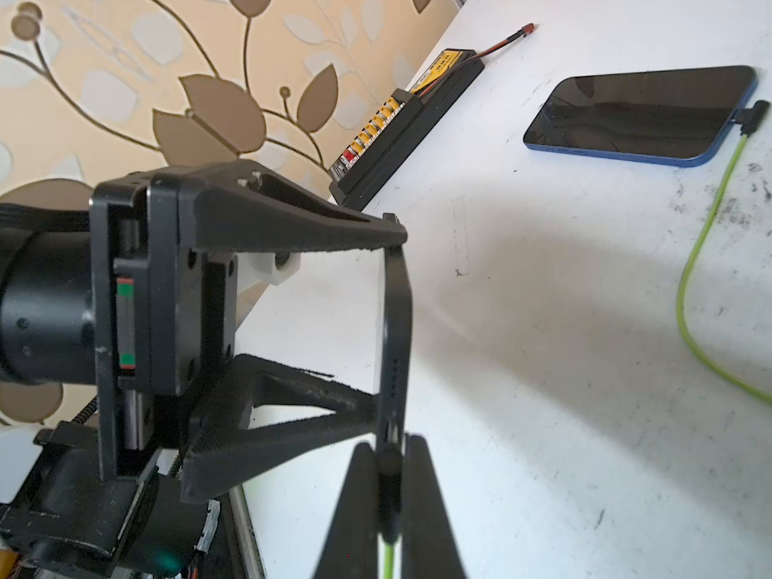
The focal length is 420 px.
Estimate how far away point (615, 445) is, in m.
0.20
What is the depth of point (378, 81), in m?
0.74
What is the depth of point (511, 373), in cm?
25.8
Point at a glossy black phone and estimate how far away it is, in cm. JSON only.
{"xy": [644, 117], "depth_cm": 29.3}
